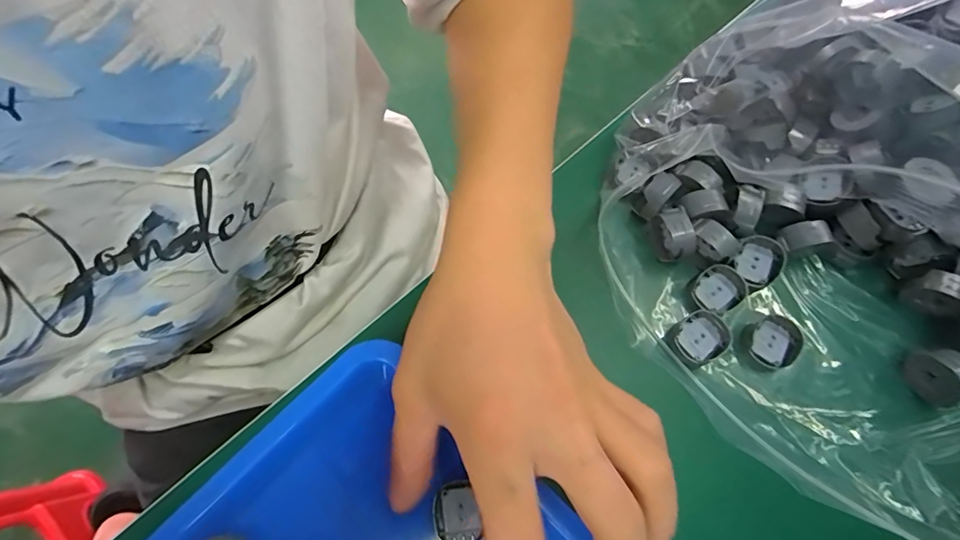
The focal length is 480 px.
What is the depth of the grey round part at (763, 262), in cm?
26.7
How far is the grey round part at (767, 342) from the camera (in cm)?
25.5
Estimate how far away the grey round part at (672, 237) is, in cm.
27.0
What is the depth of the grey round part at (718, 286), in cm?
26.4
